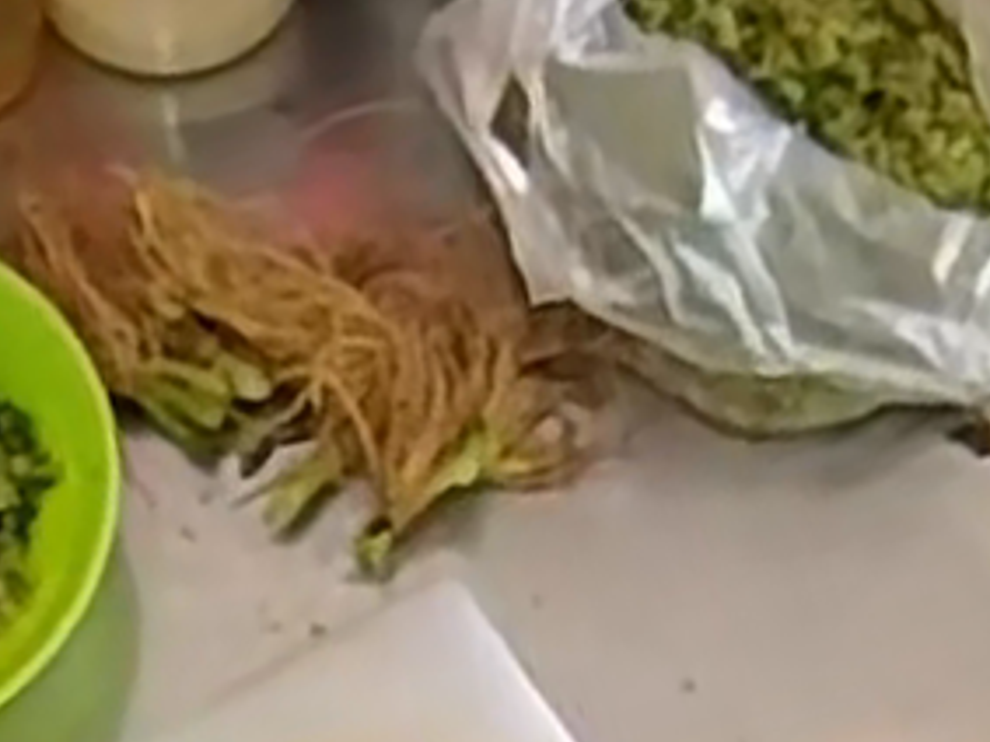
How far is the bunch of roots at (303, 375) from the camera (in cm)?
73.8
